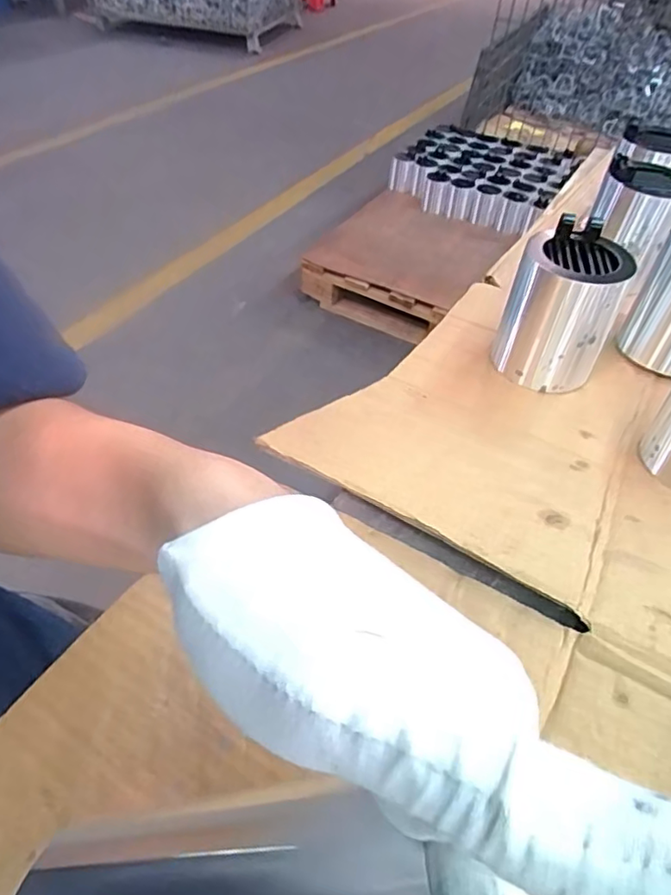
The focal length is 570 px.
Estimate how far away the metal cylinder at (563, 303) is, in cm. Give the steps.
Opposite edges: (597, 219), (526, 388)
Physical span ≈ 16.0 cm
Apparent span = sqrt((597 - 526)^2 + (388 - 219)^2) = 183 px
Distance from the camera = focal length * physical span / apparent span = 570 * 16.0 / 183 = 49.8 cm
